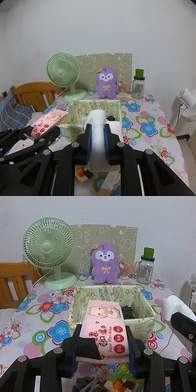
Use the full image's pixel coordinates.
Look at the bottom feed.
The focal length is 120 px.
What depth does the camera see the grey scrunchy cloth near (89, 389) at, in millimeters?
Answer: 174 mm.
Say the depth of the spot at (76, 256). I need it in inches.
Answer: 26.4 in.
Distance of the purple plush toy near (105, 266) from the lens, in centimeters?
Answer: 57.5 cm.
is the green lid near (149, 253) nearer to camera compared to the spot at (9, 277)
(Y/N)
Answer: Y.
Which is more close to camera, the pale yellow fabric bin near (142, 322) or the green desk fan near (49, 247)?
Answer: The pale yellow fabric bin.
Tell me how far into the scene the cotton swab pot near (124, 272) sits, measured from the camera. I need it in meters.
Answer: 0.638 m.
